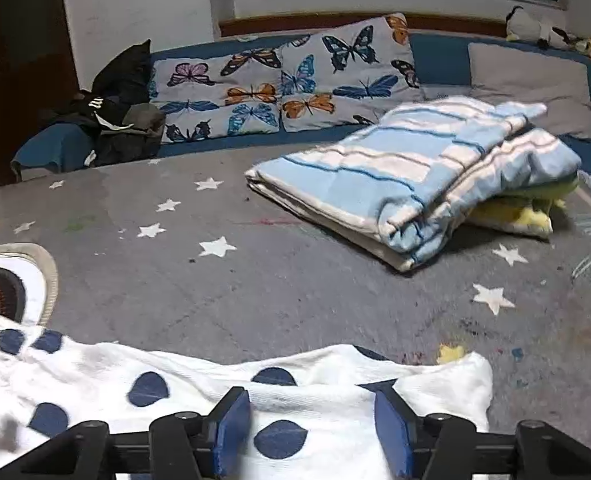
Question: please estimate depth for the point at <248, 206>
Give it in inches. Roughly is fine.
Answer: 15 in.

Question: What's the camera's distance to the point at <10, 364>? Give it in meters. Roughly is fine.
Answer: 0.16 m.

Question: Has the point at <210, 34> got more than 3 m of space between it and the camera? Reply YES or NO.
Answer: NO.

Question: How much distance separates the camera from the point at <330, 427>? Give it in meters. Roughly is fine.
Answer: 0.13 m.

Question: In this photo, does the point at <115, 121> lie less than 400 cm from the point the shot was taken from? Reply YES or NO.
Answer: YES.

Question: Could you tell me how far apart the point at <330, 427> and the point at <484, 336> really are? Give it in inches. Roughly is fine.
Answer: 5 in.

